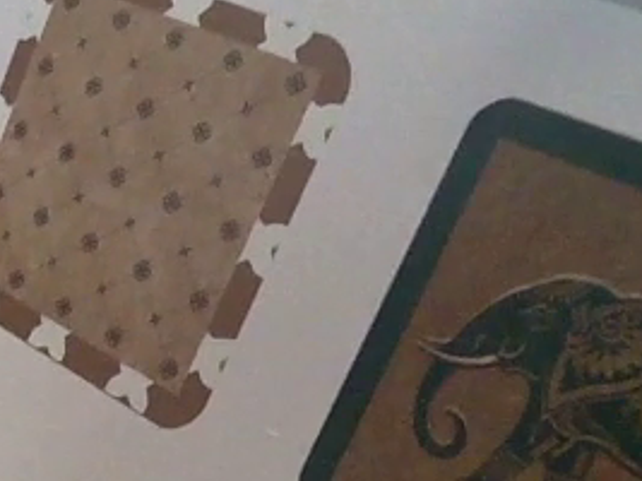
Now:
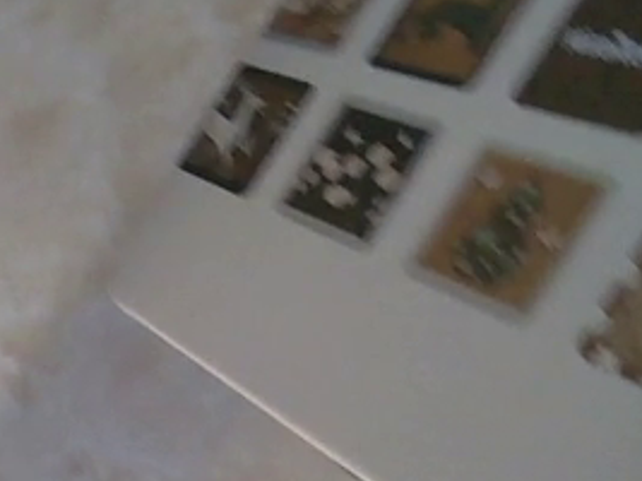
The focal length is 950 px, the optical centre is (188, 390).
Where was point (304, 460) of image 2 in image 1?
out of view
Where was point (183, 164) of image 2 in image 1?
out of view
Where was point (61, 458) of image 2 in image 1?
out of view
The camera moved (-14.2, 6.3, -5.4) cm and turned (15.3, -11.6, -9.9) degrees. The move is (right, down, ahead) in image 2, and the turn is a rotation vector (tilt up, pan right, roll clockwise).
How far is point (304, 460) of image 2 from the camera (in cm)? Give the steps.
Match in image 1: out of view, so can't triangulate
Depth by eye ≈ 33.7 cm
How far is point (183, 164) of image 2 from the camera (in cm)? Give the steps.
Match in image 1: out of view, so can't triangulate
Depth by eye ≈ 30.3 cm
